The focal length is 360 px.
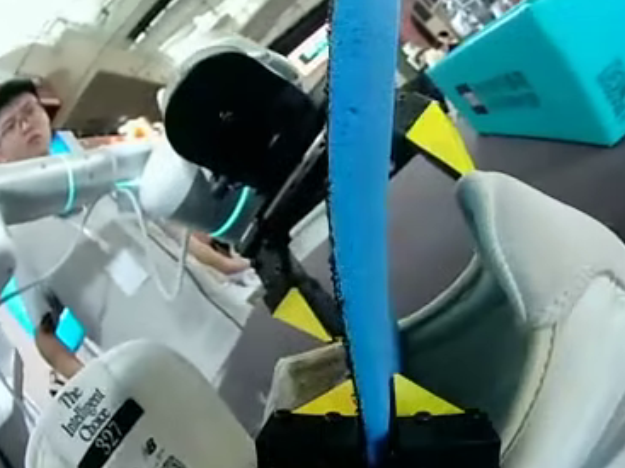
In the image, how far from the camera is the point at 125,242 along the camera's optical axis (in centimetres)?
80.8

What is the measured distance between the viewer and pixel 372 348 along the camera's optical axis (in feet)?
0.225

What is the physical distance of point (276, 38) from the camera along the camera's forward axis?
6.360 m

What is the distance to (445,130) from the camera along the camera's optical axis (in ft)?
0.446

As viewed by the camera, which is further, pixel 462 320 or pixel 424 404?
pixel 462 320

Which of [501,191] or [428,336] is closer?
[501,191]

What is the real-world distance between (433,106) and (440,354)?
0.335ft

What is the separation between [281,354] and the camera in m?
0.486

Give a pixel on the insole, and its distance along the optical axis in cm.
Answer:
(360, 118), 5.6 cm

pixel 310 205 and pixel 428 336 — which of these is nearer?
pixel 428 336

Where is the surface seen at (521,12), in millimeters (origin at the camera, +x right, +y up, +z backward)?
(155, 181, -209)

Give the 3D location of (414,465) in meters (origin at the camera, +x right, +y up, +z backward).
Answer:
(0.021, -0.052, -0.066)

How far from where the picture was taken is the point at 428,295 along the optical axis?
0.997ft

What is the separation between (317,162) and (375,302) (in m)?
0.147

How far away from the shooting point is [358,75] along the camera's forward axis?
5.4cm

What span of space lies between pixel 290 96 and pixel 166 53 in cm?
699.0

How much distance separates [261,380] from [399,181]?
19.38 inches

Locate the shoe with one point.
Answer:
[569, 341]

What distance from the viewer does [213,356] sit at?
88.3 centimetres
